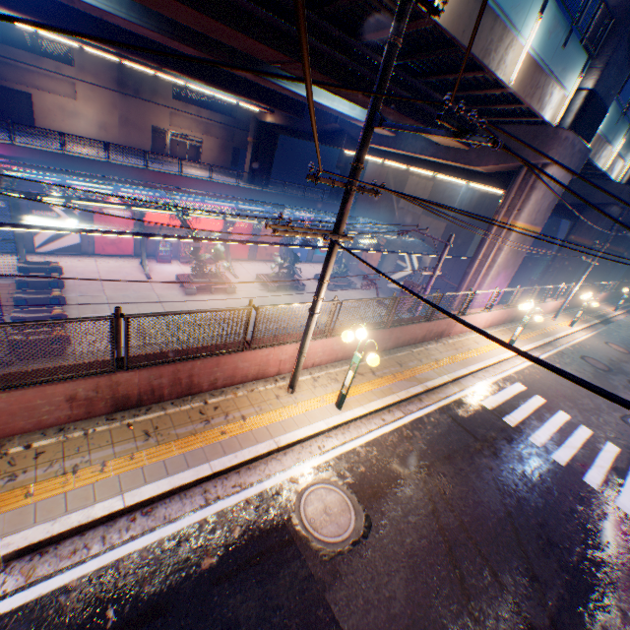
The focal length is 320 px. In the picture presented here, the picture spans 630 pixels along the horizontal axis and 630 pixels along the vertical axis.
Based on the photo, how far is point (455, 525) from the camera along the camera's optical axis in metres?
6.27

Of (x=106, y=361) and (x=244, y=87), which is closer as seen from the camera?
(x=106, y=361)

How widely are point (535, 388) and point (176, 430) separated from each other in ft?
42.3

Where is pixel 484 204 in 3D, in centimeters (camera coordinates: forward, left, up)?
(3119, -1681, 1096)

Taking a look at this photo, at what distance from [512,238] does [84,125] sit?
45.0 metres

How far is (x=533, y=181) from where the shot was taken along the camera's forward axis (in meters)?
15.4

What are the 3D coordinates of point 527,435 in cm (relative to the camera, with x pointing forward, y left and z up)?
(947, -638, -362)

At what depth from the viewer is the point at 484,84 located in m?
12.4

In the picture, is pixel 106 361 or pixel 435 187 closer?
pixel 106 361

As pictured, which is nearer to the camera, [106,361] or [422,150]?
[106,361]

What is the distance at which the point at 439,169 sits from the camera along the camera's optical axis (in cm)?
2003

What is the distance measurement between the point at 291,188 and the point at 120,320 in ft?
162

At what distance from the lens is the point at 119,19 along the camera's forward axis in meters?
11.4

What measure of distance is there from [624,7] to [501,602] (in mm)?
20738

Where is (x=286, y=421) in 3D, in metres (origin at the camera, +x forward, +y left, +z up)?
(7.20, 0.64, -2.44)

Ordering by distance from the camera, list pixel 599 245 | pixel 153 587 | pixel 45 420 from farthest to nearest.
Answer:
pixel 599 245 > pixel 45 420 > pixel 153 587

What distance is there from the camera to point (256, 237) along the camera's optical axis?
105 ft

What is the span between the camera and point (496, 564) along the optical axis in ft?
19.0

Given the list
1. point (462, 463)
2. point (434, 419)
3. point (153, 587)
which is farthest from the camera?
point (434, 419)

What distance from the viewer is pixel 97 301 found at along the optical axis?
64.8 ft

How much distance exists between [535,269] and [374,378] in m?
59.8

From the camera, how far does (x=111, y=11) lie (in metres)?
11.0

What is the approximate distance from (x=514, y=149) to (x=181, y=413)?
18449mm
